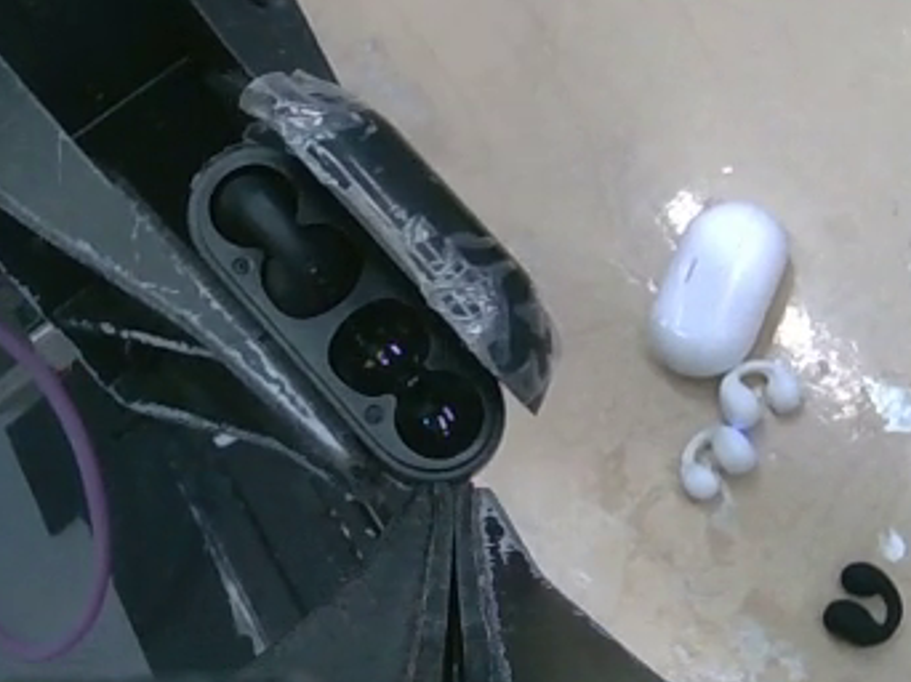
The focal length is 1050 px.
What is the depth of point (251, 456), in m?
0.442
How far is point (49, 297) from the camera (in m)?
0.199
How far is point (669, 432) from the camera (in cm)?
38.4
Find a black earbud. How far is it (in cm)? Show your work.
Position in the image: (851, 619)
Edge pixels: (850, 644), (883, 571)
Size in the image = √((883 - 850)² + (644 - 571)²) = 80 px
Physical size ≈ 2.6 cm
Distance = focal length × physical size / size in the image = 1050 × 2.6 / 80 = 34.1 cm
